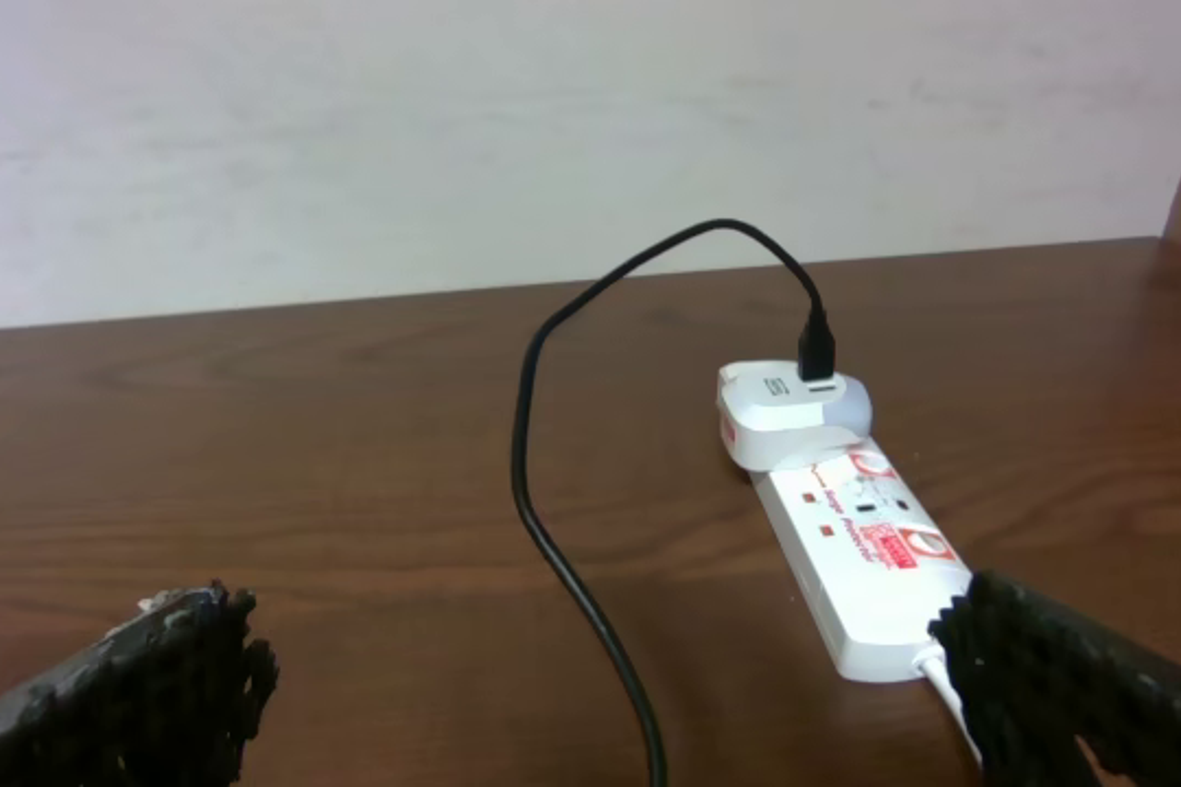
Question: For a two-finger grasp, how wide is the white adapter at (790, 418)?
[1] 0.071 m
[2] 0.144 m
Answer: 1

